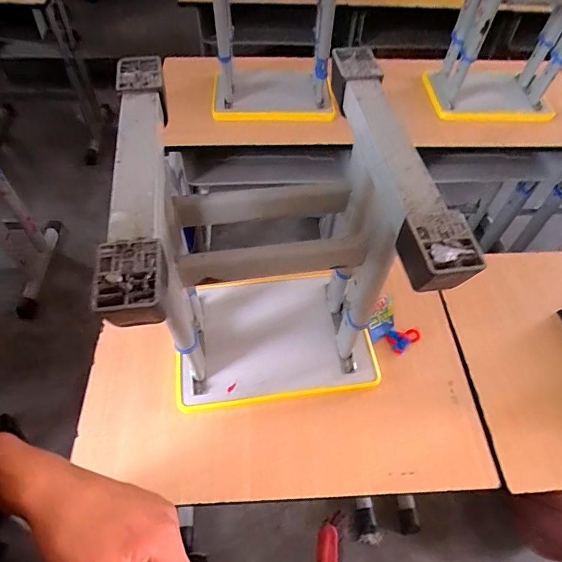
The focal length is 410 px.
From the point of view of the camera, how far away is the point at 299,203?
0.54m

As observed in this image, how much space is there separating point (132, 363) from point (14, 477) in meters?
0.46

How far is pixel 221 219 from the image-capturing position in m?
0.54

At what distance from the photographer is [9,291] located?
65.61 inches

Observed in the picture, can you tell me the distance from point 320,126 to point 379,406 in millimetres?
758

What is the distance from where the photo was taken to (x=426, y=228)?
0.35 metres

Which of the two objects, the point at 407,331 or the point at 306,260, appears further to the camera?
the point at 407,331

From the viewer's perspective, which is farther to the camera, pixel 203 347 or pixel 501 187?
pixel 501 187

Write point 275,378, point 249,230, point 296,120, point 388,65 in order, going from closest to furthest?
point 249,230 → point 275,378 → point 296,120 → point 388,65

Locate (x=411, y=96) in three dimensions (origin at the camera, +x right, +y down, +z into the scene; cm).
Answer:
(40.7, -57.3, 128.9)

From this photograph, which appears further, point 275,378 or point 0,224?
point 0,224

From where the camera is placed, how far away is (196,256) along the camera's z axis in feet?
1.54

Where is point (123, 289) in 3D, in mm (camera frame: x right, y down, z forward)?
(-119, 6, 314)

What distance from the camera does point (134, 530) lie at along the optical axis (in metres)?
0.27

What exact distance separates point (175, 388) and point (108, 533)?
404mm

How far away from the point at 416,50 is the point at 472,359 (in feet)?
4.00

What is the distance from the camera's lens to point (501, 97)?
1156mm

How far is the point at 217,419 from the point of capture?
2.206 feet

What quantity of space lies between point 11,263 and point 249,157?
3.669ft

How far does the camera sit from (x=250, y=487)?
2.006 feet

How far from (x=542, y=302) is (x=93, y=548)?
850 mm

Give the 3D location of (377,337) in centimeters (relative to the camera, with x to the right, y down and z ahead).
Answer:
(17.8, 10.5, 76.4)

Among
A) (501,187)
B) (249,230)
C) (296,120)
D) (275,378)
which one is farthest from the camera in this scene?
(501,187)
